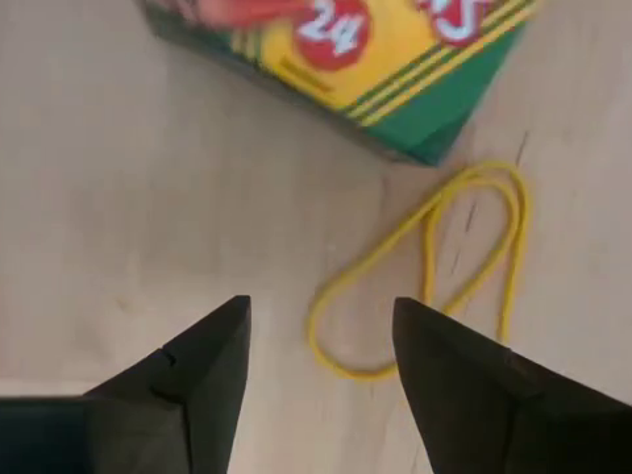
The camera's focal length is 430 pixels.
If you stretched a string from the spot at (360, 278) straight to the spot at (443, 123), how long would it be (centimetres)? 5.5 centimetres
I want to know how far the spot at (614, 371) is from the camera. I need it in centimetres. 15.9 centimetres
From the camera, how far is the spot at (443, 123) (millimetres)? 94 millimetres
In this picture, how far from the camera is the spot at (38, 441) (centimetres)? 3.3 centimetres
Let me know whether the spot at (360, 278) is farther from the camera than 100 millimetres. Yes
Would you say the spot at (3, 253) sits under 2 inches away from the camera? No
